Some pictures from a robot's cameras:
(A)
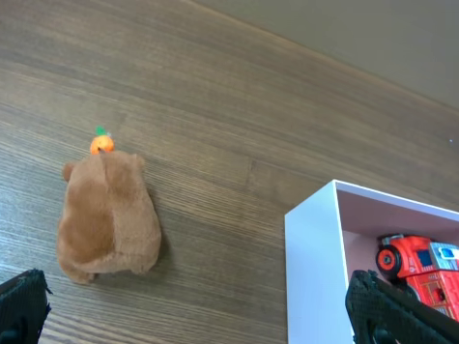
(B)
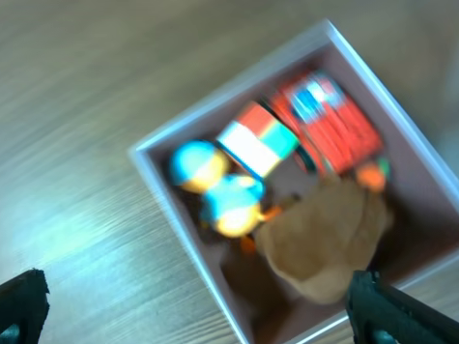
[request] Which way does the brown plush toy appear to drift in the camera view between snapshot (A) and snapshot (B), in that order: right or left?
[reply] right
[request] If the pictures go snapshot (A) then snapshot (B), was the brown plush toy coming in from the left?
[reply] yes
